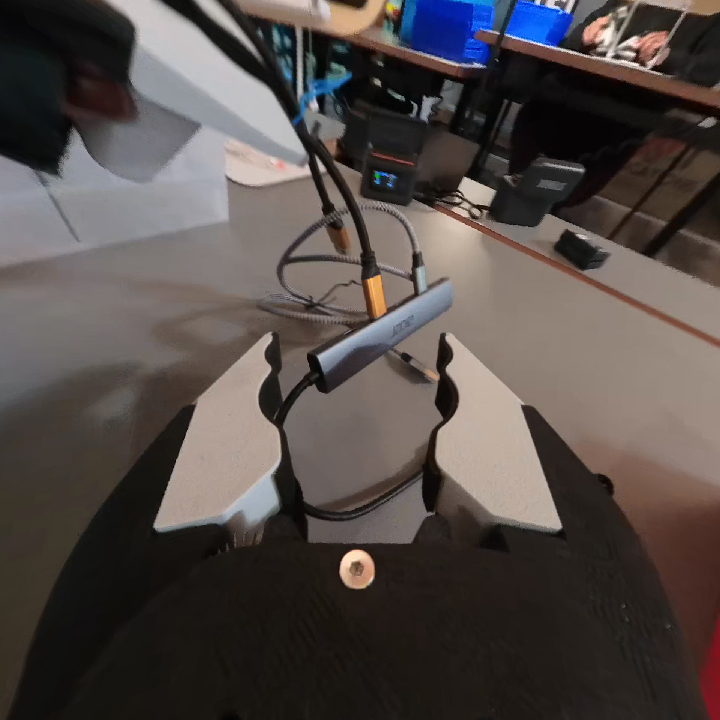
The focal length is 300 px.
What's the depth to the grey hub near (384, 333)? Roughly is fine. Reply in plain English. From where the picture was taken, the grey hub near (384, 333) is about 0.15 m away.
Which is further into the scene, the point at (326, 440) or the point at (306, 215)? Reply in plain English. Of the point at (326, 440) and the point at (306, 215), the one farther from the camera is the point at (306, 215).
Which is further off, the point at (479, 667) or the point at (137, 501)? Reply in plain English. As for the point at (479, 667) and the point at (137, 501), the farther away is the point at (137, 501).
distance from camera to the point at (278, 49)? Roughly is fine. Reply in plain English. From the viewpoint of this photo, the point at (278, 49) is 1.37 m away.
Who's closer to the camera, the point at (105, 172) or the point at (47, 404)? Reply in plain English. Looking at the point at (105, 172) and the point at (47, 404), the camera sits closer to the point at (47, 404).
